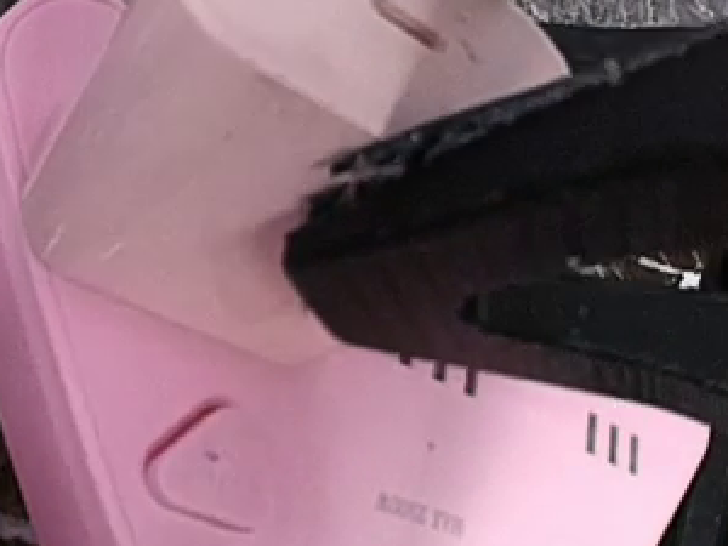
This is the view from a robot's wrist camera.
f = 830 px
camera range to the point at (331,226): 7 centimeters
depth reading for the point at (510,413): 12 centimeters
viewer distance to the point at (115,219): 8 centimeters
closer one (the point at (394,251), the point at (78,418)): The point at (394,251)
